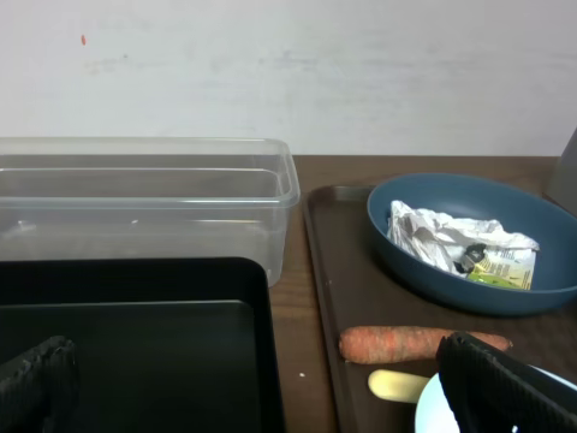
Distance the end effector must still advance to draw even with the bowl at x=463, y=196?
34.1 cm

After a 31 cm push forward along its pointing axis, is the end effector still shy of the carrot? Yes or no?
no

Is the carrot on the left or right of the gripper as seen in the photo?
right

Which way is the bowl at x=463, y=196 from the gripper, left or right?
right

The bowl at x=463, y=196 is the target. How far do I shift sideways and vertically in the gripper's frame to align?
right by 23.7 cm and down by 10.3 cm

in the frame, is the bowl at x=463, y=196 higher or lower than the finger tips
higher

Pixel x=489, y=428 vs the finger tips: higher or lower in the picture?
lower

